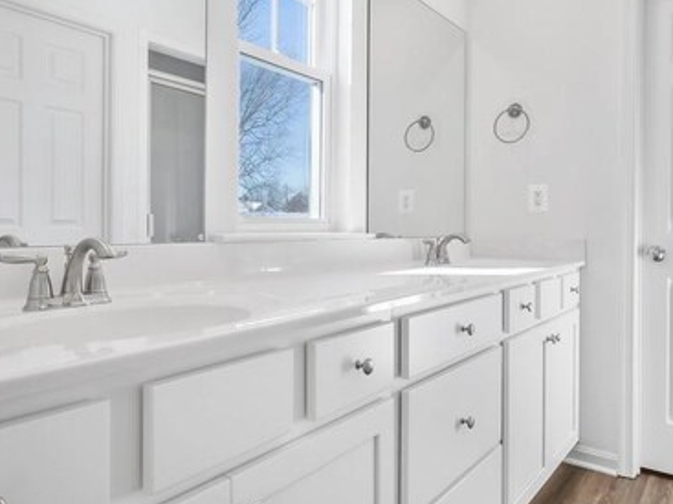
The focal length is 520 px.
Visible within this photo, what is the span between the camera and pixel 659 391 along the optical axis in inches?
87.1

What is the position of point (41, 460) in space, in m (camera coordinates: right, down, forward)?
(-0.28, 0.20, 0.51)

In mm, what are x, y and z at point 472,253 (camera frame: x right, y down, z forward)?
(651, 3, 2524)

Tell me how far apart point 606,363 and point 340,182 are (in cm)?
138

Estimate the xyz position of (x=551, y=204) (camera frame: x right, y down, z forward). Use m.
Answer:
(0.96, -0.22, 2.34)

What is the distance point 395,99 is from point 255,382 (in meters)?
1.60

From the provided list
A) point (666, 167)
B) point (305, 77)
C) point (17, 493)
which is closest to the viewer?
point (17, 493)

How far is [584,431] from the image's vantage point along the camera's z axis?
2297mm

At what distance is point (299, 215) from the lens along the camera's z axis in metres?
1.76

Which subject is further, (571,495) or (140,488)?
(571,495)

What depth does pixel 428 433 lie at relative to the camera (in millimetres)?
1156

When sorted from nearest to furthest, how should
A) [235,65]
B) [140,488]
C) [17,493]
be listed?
[17,493] < [140,488] < [235,65]

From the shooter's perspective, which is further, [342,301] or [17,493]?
[342,301]

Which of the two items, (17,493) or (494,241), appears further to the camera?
(494,241)

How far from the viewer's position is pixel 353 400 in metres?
0.94

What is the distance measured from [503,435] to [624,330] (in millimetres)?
976

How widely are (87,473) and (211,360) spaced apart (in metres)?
0.19

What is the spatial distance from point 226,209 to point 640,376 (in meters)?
1.88

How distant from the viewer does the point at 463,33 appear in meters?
2.53

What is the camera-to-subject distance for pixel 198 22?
52.1 inches

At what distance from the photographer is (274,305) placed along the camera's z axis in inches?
36.0

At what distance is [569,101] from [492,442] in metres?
1.55

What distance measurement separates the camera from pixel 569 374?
6.90 feet
